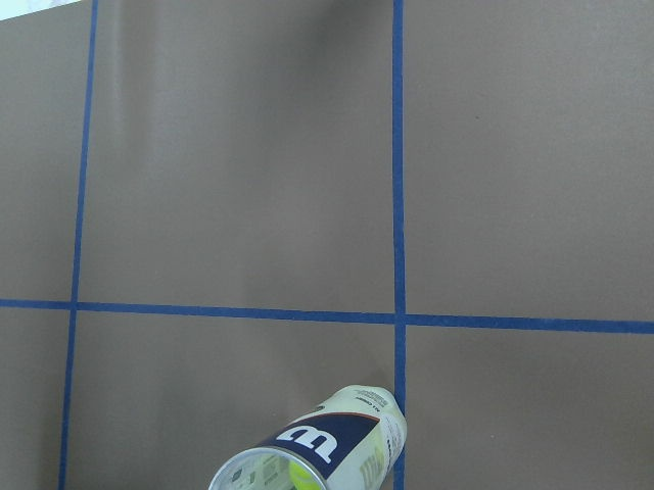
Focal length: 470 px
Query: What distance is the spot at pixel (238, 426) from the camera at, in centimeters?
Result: 48.4
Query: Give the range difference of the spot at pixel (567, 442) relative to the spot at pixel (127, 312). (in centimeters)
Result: -15.9
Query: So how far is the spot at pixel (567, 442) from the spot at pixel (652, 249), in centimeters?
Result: 17.2
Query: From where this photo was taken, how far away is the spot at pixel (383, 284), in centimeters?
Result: 44.9
